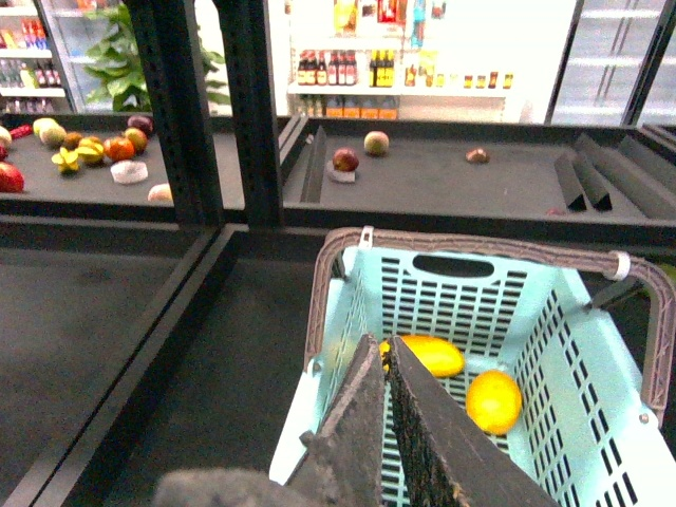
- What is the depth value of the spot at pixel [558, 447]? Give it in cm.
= 43.8
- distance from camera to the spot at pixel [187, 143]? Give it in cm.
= 80.8
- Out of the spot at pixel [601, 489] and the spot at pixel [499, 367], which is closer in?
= spot at pixel [601, 489]
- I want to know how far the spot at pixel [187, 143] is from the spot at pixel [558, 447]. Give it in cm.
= 76.4
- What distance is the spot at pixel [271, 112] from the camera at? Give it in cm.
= 79.2
